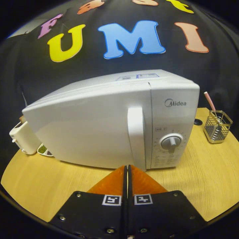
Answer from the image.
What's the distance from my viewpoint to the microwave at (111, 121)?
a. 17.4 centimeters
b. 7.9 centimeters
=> a.
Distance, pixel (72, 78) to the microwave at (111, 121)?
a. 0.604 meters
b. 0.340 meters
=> a.
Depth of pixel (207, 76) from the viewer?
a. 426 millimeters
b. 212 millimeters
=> a.
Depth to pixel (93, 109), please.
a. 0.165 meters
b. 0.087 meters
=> a.
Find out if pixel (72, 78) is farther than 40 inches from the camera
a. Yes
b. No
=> b.
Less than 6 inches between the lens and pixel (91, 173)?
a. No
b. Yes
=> a.
